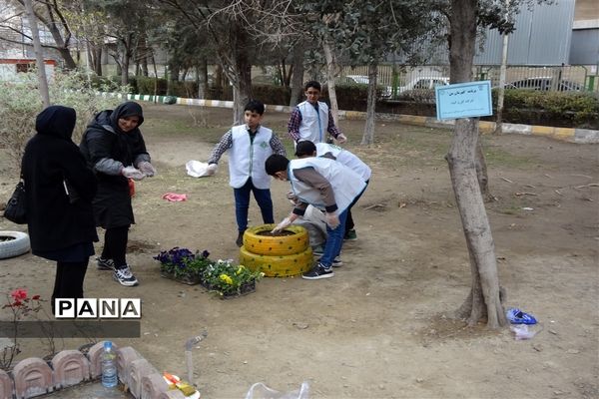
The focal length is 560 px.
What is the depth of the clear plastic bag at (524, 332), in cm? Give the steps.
Edges: (510, 330), (542, 329)
Real size ≈ 21.5 cm
Size in the image = √((542 - 510)² + (330 - 329)²) = 32 px
Depth = focal length × real size / size in the image = 560 × 21.5 / 32 = 376.2 cm
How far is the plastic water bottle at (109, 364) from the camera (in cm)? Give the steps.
Edges: (106, 341), (110, 388)
Real size ≈ 26.6 cm
Size in the image = √((110 - 106)² + (388 - 341)²) = 47 px
Depth = focal length × real size / size in the image = 560 × 26.6 / 47 = 316.9 cm
